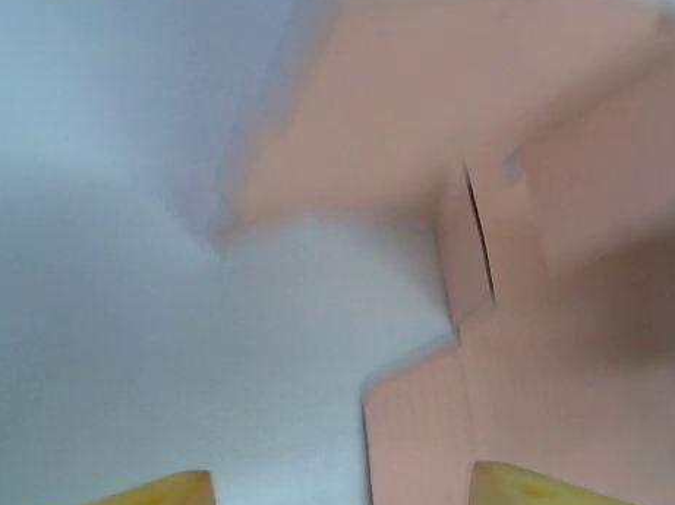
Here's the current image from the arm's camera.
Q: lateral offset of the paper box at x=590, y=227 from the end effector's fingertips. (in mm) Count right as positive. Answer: 68
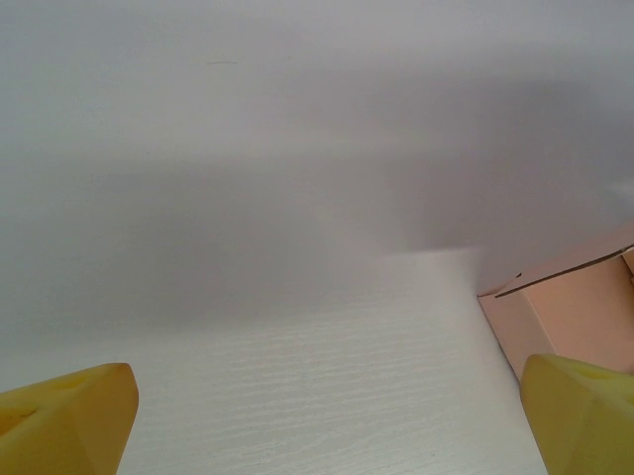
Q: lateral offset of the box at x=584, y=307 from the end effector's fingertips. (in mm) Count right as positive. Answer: 181
